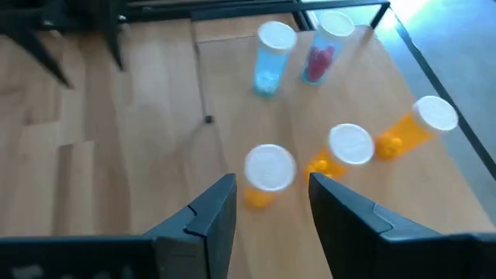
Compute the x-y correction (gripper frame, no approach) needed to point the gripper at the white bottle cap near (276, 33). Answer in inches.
It's 0.2 in to the right and 2.5 in up.
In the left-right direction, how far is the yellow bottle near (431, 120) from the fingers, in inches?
Around 4.0 in to the right.
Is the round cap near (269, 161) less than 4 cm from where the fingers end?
yep
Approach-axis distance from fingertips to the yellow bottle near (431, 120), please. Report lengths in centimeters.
5.5 cm from the fingertips.
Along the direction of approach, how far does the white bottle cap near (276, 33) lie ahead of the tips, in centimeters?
Close to 9.5 cm.
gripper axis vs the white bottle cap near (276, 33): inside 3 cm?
nope
